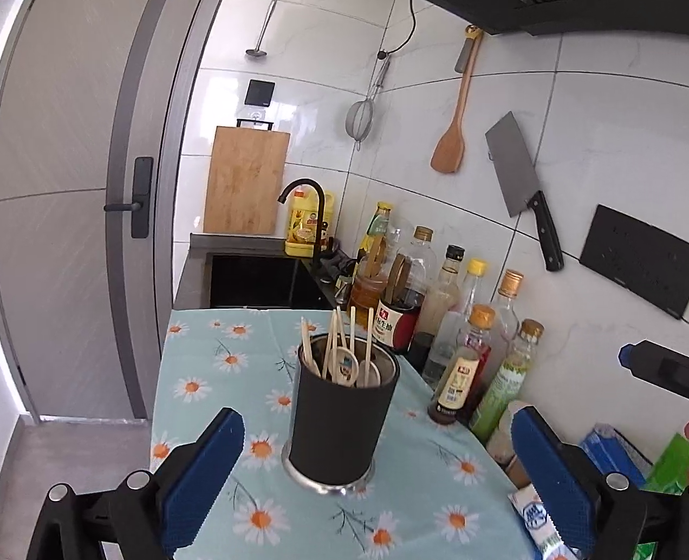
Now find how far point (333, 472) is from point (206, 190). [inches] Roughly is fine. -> 38
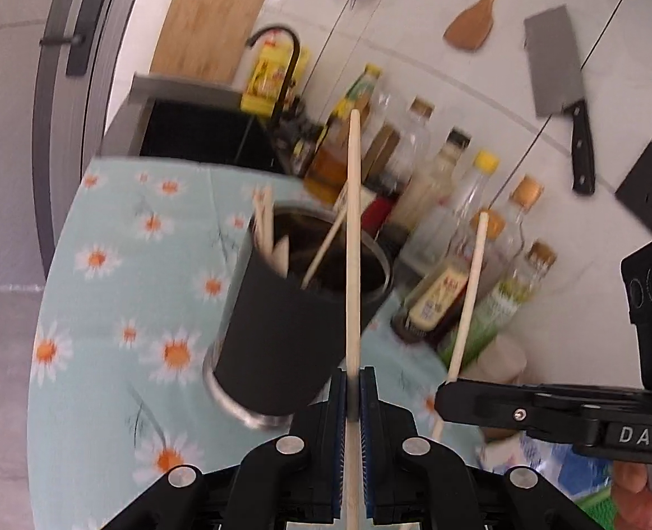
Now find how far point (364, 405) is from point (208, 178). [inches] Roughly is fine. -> 22
